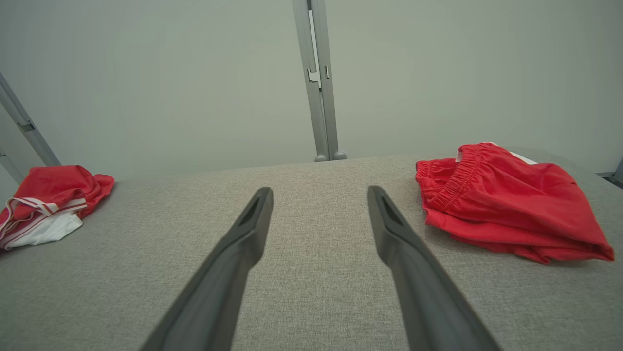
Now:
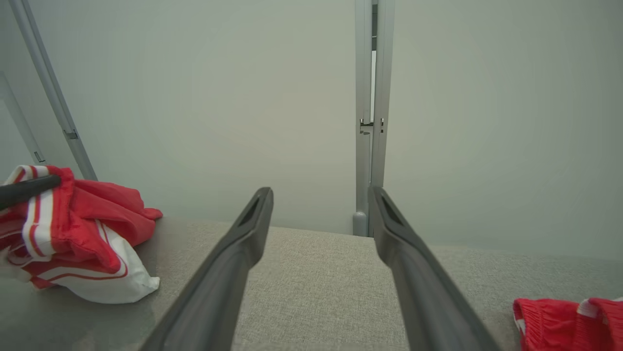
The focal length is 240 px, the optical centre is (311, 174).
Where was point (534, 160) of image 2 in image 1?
[451, 87]
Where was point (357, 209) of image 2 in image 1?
[318, 153]
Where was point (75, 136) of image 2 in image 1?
[31, 128]
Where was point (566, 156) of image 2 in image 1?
[475, 79]
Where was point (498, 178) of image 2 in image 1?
[426, 106]
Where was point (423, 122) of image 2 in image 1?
[359, 66]
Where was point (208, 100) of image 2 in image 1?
[163, 69]
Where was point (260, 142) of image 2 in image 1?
[221, 104]
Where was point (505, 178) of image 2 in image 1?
[431, 106]
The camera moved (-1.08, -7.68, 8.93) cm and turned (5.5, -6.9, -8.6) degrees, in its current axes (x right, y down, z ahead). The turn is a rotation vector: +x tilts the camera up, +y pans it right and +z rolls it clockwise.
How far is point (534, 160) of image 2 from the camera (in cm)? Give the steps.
In image 1: (451, 87)
Lens distortion: too large to triangulate
Depth ≈ 49.5 cm
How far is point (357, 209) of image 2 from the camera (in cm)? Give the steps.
In image 1: (318, 153)
Lens distortion: small
Without the rotation = (318, 153) rotated by (-5.5, 6.9, 8.6) degrees = (348, 179)
Parallax in y = 179 - 209 = -30 px
Pixels from centre = 179 - 174 = 5 px
Depth = (focal length × move down - pixels from centre × move ahead) / parallax = (240 × (-7.68) - 5 × 8.93) / (-30) = (-1843.2 - 44.65) / (-30) = -1887.85 / (-30) = 62.9 cm
